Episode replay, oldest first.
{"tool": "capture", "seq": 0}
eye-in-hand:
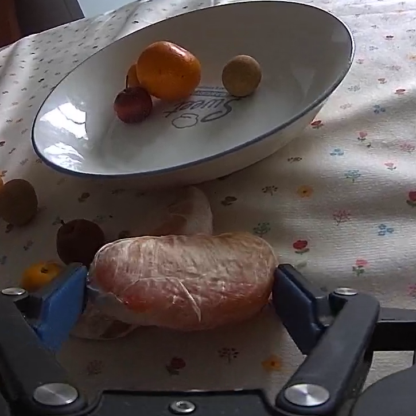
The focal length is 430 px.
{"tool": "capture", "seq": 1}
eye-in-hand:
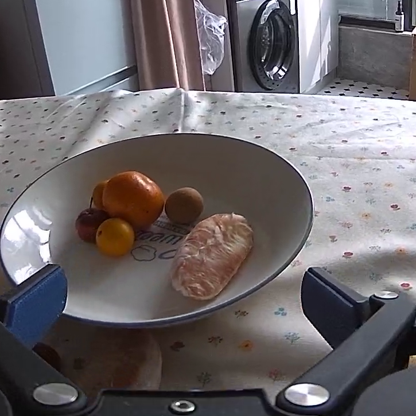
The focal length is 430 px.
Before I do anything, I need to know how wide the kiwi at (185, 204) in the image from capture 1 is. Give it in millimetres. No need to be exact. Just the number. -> 28
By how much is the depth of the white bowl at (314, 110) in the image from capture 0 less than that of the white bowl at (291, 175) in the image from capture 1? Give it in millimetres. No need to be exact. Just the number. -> 105
